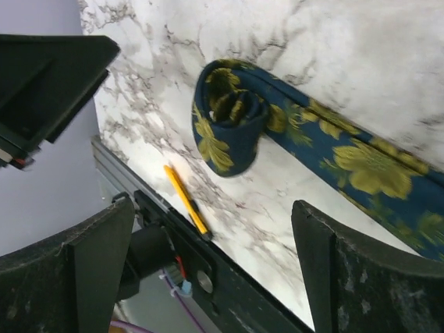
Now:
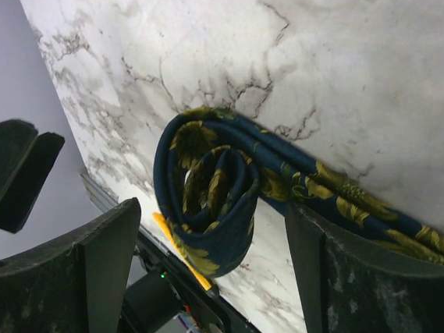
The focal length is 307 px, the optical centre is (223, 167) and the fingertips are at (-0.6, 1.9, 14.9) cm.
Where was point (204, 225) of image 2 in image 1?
[228, 125]
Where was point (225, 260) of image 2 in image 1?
[238, 160]
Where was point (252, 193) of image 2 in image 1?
[262, 118]
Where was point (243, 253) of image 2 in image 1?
[248, 164]
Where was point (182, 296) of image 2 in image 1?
[176, 247]
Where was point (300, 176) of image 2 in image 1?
[298, 107]
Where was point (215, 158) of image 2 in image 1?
[237, 95]
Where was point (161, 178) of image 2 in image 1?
[199, 98]
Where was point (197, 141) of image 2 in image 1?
[223, 85]
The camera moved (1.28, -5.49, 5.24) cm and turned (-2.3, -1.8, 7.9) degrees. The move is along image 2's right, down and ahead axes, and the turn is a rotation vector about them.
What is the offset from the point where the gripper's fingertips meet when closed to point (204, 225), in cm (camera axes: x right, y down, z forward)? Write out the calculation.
In image 1: (228, 125)
Lens distortion: small
Corrected for the turn = (228, 125) rotated by (2.3, 1.8, -7.9) degrees = (231, 111)
Parallax in y = 111 - 225 = -114 px
Pixels from centre = 111 - 167 = -56 px
Depth = (focal length * move down - pixels from centre * move ahead) / parallax = (307 * (-5.49) - (-56) * 5.24) / (-114) = (-1685.43 - (-293.44)) / (-114) = -1391.99 / (-114) = 12.2 cm
Right of the camera = (x - centre x) * depth / focal length = (204 - 223) * 12.2 / 307 = -0.8 cm
Down from the camera = (y - centre y) * depth / focal length = (225 - 167) * 12.2 / 307 = 2.3 cm
From the fingertips = (right, down, depth) - fingertips = (-0.8, 2.3, 12.2) - (-0.6, 1.9, 14.9) = (-0.2, 0.4, -2.7) cm
Between the fingers? maybe
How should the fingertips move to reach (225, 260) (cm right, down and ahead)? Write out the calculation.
In image 1: (238, 160)
Lens distortion: small
Corrected for the turn = (238, 160) rotated by (2.3, 1.8, -7.9) degrees = (246, 145)
Parallax in y = 145 - 260 = -115 px
Pixels from centre = 145 - 167 = -22 px
Depth = (focal length * move down - pixels from centre * move ahead) / parallax = (307 * (-5.49) - (-22) * 5.24) / (-115) = (-1685.43 - (-115.28)) / (-115) = -1570.15 / (-115) = 13.7 cm
Right of the camera = (x - centre x) * depth / focal length = (225 - 223) * 13.7 / 307 = 0.1 cm
Down from the camera = (y - centre y) * depth / focal length = (260 - 167) * 13.7 / 307 = 4.2 cm
From the fingertips = (right, down, depth) - fingertips = (0.1, 4.2, 13.7) - (-0.6, 1.9, 14.9) = (0.7, 2.3, -1.2) cm
Between the fingers? yes
